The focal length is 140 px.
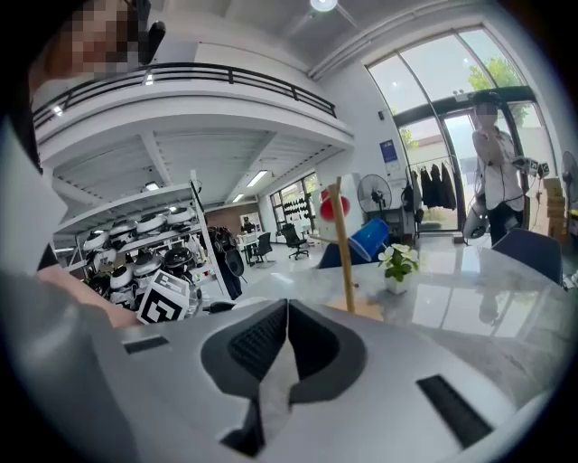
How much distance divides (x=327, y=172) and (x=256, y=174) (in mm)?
1976

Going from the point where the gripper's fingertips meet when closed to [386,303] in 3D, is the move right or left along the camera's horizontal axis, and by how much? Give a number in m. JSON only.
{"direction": "right", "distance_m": 0.280}

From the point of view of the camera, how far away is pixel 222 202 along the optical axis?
4.518 m

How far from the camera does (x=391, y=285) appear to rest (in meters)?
0.338

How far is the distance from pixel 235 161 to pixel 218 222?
244.7cm

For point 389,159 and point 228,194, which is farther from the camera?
point 228,194

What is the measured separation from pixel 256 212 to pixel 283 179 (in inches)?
64.15

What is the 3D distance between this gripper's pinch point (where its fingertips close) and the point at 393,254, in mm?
371

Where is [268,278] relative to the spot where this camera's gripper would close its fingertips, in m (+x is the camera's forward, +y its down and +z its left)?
(0.594, 0.196, 0.117)

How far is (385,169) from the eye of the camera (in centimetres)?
243.6

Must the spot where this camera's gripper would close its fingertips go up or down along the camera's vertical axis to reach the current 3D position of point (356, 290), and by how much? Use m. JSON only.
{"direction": "down", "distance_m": 0.148}

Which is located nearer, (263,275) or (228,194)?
(263,275)

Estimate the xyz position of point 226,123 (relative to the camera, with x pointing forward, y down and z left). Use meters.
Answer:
(1.341, -1.377, 0.828)

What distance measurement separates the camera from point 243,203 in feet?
15.973

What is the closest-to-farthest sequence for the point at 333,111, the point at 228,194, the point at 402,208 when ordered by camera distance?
the point at 402,208
the point at 333,111
the point at 228,194

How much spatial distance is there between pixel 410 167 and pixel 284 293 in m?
3.273

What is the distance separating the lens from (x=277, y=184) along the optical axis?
4838 millimetres

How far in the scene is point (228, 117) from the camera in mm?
1244

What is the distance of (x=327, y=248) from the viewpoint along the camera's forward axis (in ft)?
2.492

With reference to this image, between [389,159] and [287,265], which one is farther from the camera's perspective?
[287,265]

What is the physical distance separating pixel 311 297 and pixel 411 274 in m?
0.335

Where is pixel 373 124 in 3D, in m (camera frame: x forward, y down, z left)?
(2.284, -2.422, -1.823)

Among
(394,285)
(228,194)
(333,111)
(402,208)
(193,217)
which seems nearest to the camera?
(394,285)

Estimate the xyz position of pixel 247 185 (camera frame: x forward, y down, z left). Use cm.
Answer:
(401.3, -146.7, 140.7)

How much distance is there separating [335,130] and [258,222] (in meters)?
3.945

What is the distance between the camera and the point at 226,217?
4586mm

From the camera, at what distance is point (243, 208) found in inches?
191.65
